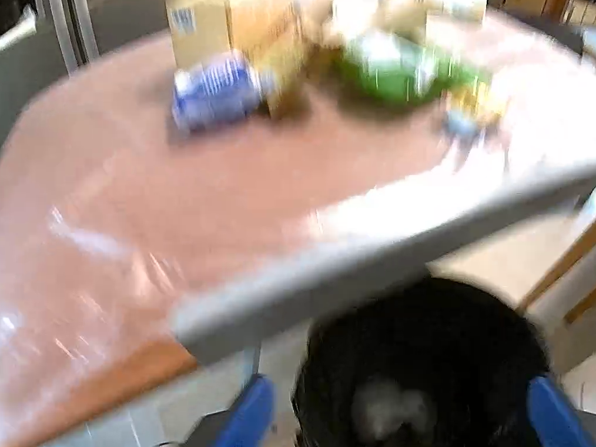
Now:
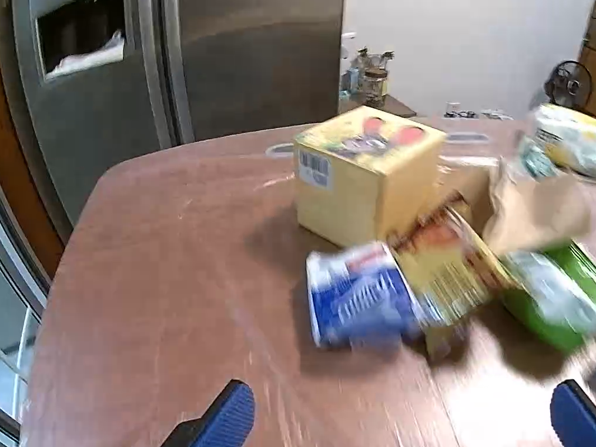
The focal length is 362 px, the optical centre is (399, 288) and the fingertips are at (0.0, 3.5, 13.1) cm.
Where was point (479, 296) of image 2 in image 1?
[306, 59]
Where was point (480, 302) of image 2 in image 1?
[303, 63]
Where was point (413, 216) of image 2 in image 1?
[263, 34]
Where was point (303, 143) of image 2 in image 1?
[174, 6]
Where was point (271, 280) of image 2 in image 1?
[152, 109]
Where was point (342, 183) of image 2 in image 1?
[202, 22]
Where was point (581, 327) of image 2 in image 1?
[407, 72]
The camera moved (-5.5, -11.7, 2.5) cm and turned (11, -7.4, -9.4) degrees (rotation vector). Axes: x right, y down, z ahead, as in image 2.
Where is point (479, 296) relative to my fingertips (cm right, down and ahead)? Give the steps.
Same point in image 1: (306, 59)
Lens distortion: too large to triangulate
Depth by eye ~ 19.9 cm
Right of the camera = (x - centre x) * depth / focal length = (479 - 399) * 19.9 / 362 = 4.4 cm
Down from the camera = (y - centre y) * depth / focal length = (296 - 288) * 19.9 / 362 = 0.4 cm
From the fingertips = (right, down, depth) - fingertips = (4.4, 0.4, 19.9) - (0.0, 3.5, 13.1) = (4.4, -3.1, 6.8) cm
Between the fingers? no
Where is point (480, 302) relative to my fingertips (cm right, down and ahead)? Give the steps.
Same point in image 1: (303, 63)
Lens distortion: too large to triangulate
Depth by eye ~ 20.0 cm
Right of the camera = (x - centre x) * depth / focal length = (480 - 399) * 20.0 / 362 = 4.5 cm
Down from the camera = (y - centre y) * depth / focal length = (302 - 288) * 20.0 / 362 = 0.8 cm
From the fingertips = (right, down, depth) - fingertips = (4.5, 0.8, 20.0) - (0.0, 3.5, 13.1) = (4.5, -2.7, 6.9) cm
Between the fingers? no
